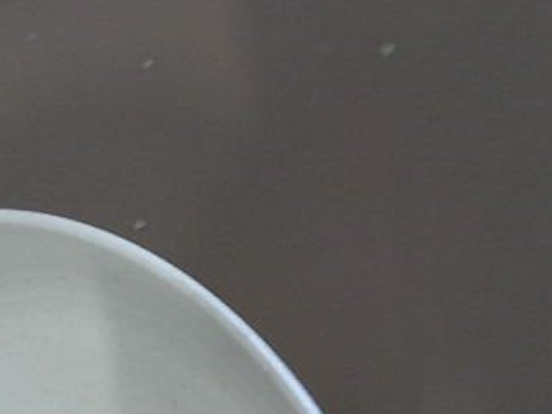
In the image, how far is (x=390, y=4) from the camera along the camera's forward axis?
0.767ft

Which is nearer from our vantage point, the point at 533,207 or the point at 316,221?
the point at 533,207

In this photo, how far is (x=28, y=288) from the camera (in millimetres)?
184

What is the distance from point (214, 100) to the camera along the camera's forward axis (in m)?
0.255

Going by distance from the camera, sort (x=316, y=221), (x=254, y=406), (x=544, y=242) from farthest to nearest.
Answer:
(x=316, y=221) → (x=544, y=242) → (x=254, y=406)

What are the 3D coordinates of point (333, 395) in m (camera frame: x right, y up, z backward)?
(0.017, -0.057, -0.236)

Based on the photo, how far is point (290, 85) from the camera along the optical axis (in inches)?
9.65

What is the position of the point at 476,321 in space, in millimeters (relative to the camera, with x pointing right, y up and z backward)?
(57, -32, -220)

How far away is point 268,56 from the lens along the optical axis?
0.248 m

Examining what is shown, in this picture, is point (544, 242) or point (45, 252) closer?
point (45, 252)

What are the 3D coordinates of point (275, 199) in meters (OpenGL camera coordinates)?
(0.000, 0.002, -0.246)

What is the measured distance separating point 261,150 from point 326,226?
0.032 metres

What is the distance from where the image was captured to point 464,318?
221mm

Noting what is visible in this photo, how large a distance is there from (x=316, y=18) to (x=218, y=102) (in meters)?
0.040

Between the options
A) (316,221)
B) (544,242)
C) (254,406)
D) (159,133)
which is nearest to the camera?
(254,406)

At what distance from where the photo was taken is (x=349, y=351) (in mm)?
235

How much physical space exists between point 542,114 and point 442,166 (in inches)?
1.20

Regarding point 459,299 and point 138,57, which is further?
point 138,57

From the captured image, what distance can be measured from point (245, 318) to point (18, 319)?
0.080 m

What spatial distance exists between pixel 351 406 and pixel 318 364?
0.052 ft

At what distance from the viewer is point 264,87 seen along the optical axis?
24.8 centimetres

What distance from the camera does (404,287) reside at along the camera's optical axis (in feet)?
0.751

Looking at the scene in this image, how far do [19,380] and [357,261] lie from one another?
9.9cm
